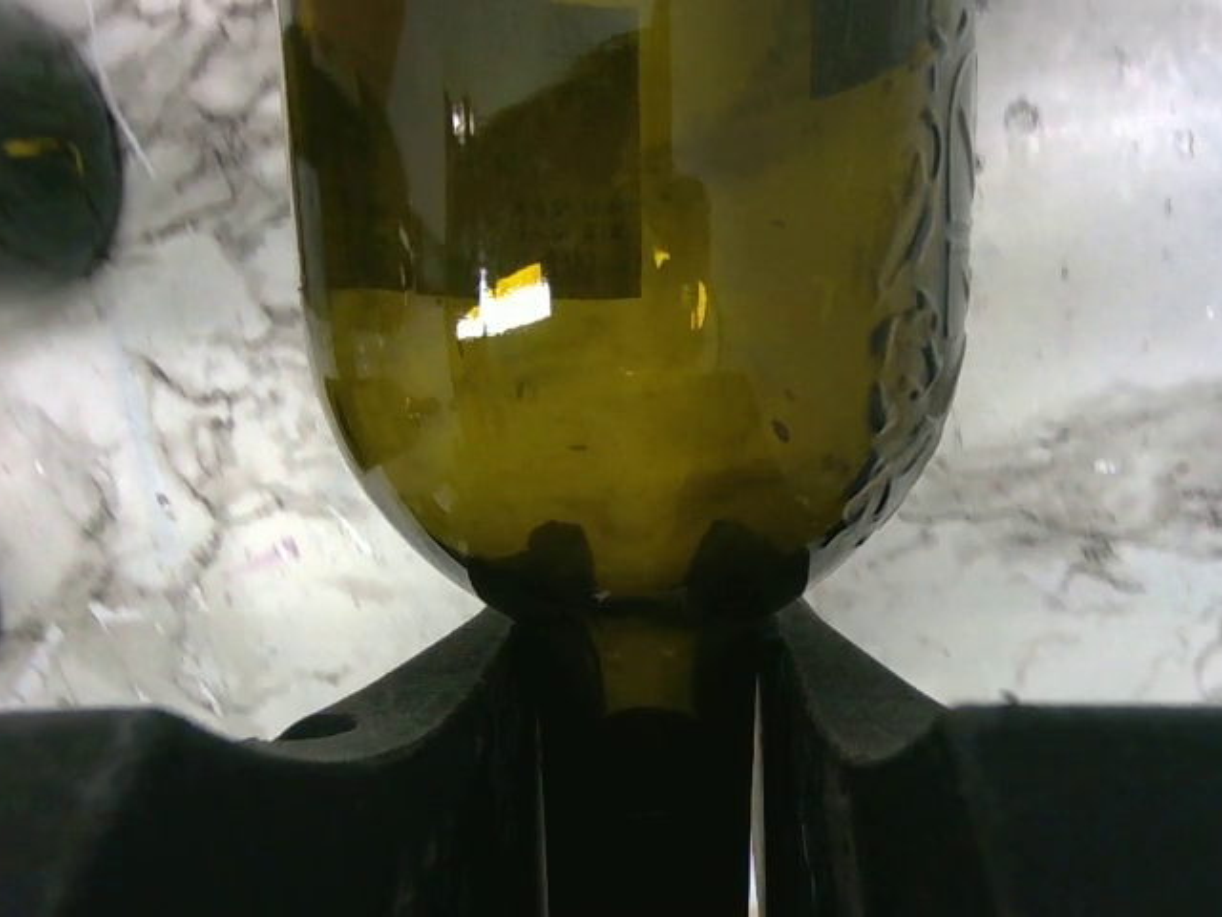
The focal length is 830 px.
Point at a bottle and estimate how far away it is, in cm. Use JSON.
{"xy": [634, 191], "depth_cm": 7.7}
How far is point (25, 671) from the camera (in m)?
0.247
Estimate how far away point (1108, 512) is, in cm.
16.6
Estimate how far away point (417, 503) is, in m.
0.091
